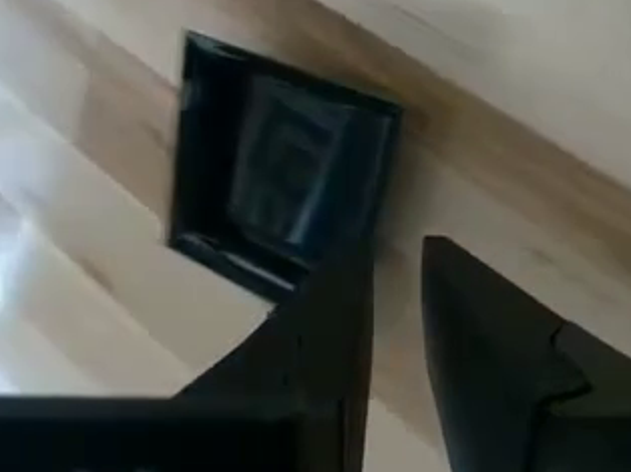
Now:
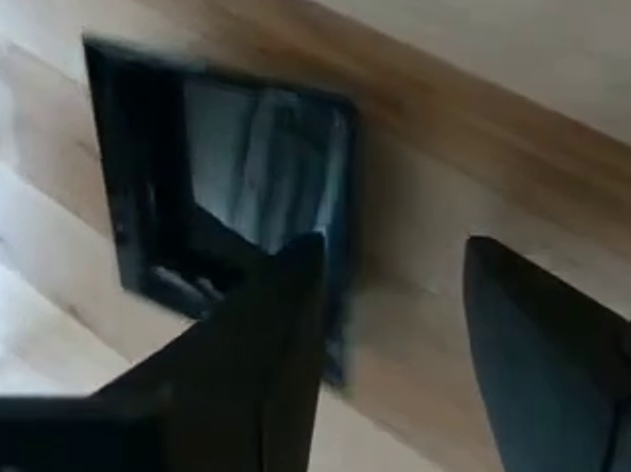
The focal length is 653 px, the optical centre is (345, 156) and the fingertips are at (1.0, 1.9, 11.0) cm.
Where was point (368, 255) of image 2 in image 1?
[382, 236]
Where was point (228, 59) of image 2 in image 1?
[295, 68]
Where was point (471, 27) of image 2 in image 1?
[492, 68]
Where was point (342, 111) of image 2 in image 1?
[389, 117]
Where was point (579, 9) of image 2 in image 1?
[573, 65]
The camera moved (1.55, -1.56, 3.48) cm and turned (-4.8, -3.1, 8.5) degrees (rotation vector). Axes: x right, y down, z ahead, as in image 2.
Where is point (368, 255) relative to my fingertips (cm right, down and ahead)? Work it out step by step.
Same point in image 1: (382, 236)
Lens distortion: small
With the camera's turn undone = (382, 236) rotated by (4.8, 3.1, -8.5) degrees = (425, 172)
Shift in y = 172 - 255 = -83 px
Pixels from centre = 172 - 156 = 16 px
Depth = (focal length × move down - pixels from centre × move ahead) / shift = (653 × (-1.56) - 16 × 3.48) / (-83) = (-1018.68 - 55.68) / (-83) = -1074.36 / (-83) = 12.9 cm
Right of the camera = (x - centre x) × depth / focal length = (368 - 345) × 12.9 / 653 = 0.5 cm
Down from the camera = (y - centre y) × depth / focal length = (255 - 156) × 12.9 / 653 = 2.0 cm
Offset = (right, down, depth) - fingertips = (0.5, 2.0, 12.9) - (1.0, 1.9, 11.0) = (-0.5, 0.1, 1.9) cm
Would closing now pinch that exact spot? no
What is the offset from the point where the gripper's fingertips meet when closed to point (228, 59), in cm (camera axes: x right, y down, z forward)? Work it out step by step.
Same point in image 1: (295, 68)
Lens distortion: small
With the camera's turn undone = (295, 68) rotated by (4.8, 3.1, -8.5) degrees = (313, 18)
Shift in x = 313 - 228 = 85 px
Pixels from centre = 313 - 345 = -32 px
Depth = (focal length × move right - pixels from centre × move ahead) / shift = (653 × 1.55 - (-32) × 3.48) / 85 = (1012.15 - (-111.36)) / 85 = 1123.51 / 85 = 13.2 cm
Right of the camera = (x - centre x) × depth / focal length = (228 - 345) × 13.2 / 653 = -2.4 cm
Down from the camera = (y - centre y) × depth / focal length = (59 - 156) × 13.2 / 653 = -2.0 cm
Offset = (right, down, depth) - fingertips = (-2.4, -2.0, 13.2) - (1.0, 1.9, 11.0) = (-3.4, -3.9, 2.2) cm
Would closing now pinch that exact spot? no
